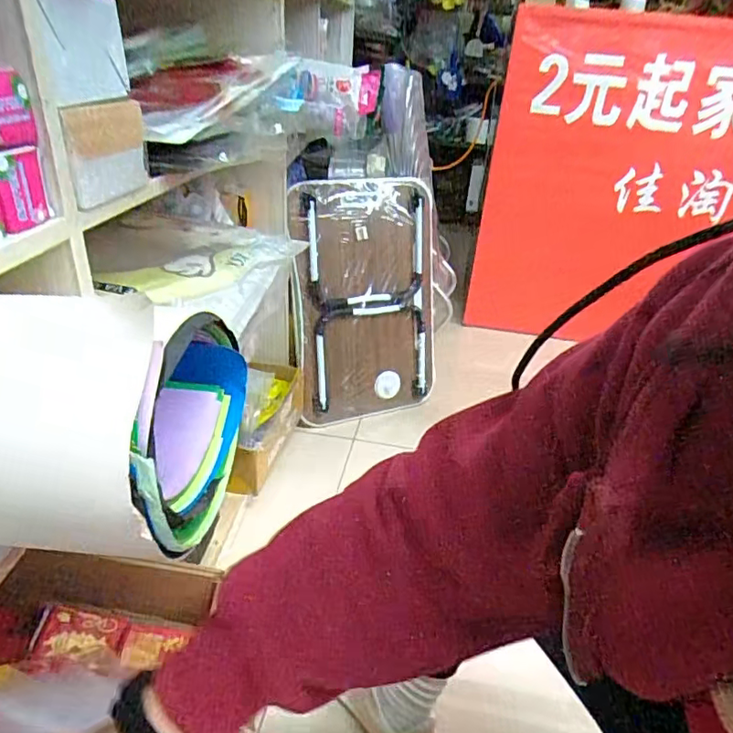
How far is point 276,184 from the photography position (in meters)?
1.144

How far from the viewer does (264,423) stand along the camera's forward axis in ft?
3.928

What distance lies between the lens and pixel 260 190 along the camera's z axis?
3.825 feet

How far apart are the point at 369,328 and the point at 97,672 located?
1.063m

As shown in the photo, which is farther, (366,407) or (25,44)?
(366,407)

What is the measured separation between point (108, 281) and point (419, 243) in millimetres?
1011

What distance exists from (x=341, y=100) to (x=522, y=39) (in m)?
0.641

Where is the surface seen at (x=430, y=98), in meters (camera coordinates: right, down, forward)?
(0.274, -1.140, 2.401)

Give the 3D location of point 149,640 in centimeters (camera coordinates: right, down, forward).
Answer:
(-24.7, 31.2, 64.4)

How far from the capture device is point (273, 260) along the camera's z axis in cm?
79.1

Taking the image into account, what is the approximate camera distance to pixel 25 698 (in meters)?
0.492

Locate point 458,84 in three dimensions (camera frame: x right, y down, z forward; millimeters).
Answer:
(414, -1270, 2544)

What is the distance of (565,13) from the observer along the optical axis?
1488mm

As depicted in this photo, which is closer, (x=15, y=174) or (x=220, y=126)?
(x=15, y=174)

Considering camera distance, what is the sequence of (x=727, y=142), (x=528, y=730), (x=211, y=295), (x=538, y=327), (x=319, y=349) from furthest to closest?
(x=538, y=327)
(x=727, y=142)
(x=319, y=349)
(x=528, y=730)
(x=211, y=295)

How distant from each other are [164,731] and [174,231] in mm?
653

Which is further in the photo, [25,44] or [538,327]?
[538,327]

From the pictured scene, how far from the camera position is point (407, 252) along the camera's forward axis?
4.846ft

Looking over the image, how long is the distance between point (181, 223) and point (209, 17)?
1.242 ft

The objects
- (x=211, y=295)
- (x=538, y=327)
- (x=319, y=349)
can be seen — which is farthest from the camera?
(x=538, y=327)

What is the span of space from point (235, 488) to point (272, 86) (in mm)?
748

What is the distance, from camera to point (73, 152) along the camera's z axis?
1.523 feet

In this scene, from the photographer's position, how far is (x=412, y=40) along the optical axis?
6.896 feet
